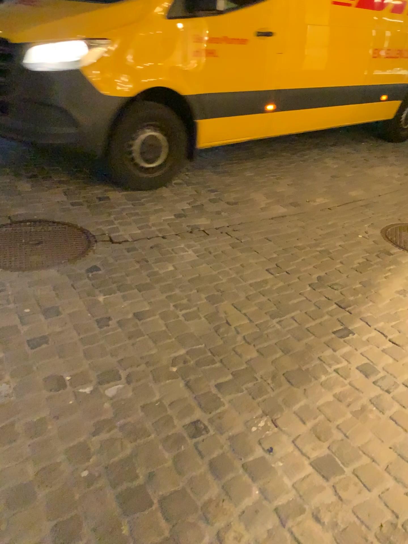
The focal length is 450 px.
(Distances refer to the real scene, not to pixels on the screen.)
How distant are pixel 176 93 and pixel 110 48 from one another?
2.03ft

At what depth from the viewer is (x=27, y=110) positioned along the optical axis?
3.26 meters

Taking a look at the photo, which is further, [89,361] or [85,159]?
[85,159]

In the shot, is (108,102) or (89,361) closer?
(89,361)

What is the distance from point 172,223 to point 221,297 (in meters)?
1.07

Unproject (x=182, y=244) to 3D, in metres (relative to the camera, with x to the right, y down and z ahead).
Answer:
(-0.14, -0.14, 3.00)

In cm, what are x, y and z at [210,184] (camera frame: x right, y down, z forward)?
(7, -73, 408)

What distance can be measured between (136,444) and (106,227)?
6.26 ft

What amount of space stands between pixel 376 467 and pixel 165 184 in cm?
294

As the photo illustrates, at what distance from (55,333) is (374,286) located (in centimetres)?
178

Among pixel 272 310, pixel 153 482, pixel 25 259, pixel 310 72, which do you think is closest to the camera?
pixel 153 482

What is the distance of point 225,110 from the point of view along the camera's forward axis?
4.09 metres

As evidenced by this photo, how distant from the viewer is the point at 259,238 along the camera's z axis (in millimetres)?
3188

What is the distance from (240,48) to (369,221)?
70.9 inches

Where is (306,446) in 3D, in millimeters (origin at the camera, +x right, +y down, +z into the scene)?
(356, 625, 1564)

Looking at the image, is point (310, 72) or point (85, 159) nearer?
point (85, 159)

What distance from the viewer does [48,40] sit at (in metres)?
3.11

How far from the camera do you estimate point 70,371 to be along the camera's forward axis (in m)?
1.81

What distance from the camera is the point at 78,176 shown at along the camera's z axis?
3914 mm

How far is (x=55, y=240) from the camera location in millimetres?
2924

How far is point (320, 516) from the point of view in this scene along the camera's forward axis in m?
1.34

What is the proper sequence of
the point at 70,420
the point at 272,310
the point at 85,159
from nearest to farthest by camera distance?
the point at 70,420, the point at 272,310, the point at 85,159

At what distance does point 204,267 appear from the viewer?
2715 mm
